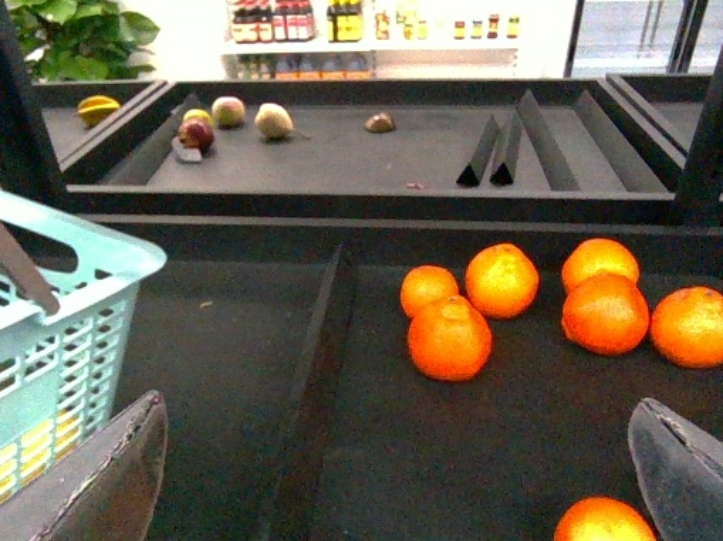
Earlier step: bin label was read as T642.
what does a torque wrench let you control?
how tight a fastener gets
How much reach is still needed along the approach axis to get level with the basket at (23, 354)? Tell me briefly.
186mm.
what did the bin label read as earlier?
The bin label read T642.
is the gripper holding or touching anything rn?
No, there's nothing between the gripper fingers.
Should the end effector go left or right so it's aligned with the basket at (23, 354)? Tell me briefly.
Hmm, left.
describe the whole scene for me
A dark produce display is split into sections by black dividers, with several orange fruits in the nearer section and a few other fruits further back. A light teal plastic basket sits at the left edge. Shelves of bottles and jars and a leafy green plant are in the background.
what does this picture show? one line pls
A robot gripper's view of a store-style fruit display with loose fruit on dark surfaces and bottles on shelves behind.
